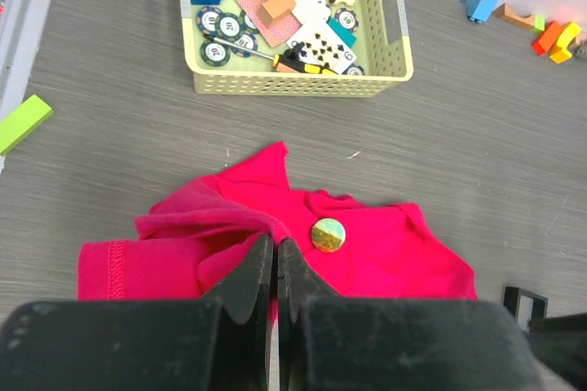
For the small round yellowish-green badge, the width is 43 millimeters.
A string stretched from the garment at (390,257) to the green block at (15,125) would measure 492 millimeters.
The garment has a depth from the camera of 498 millimeters.
